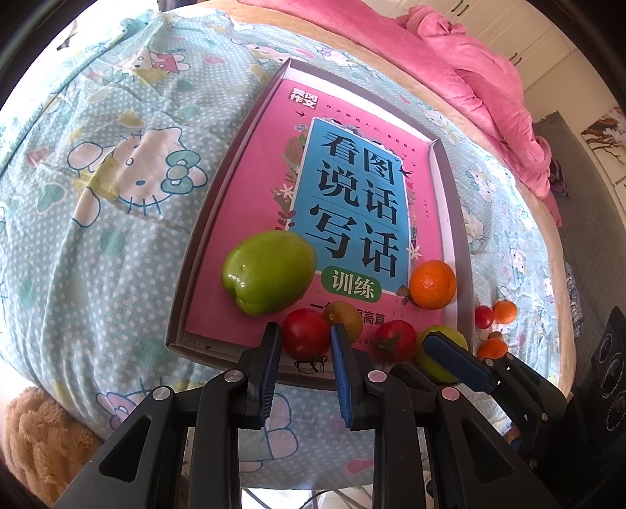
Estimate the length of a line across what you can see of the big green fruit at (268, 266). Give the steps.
Actual size ~ 4.1 cm
Edge pixels: (248, 238), (294, 303)
Size in pixels = sqrt((294 - 248)**2 + (303 - 238)**2) = 80 px
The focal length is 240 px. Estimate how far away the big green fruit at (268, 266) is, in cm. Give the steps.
Distance from the camera = focal length * actual size / size in pixels = 240 * 4.1 / 80 = 12.3 cm
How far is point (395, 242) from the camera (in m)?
0.201
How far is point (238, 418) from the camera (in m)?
0.065
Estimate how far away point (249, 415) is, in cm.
6.5
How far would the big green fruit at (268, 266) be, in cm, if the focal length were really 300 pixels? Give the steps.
Distance from the camera = focal length * actual size / size in pixels = 300 * 4.1 / 80 = 15.4 cm
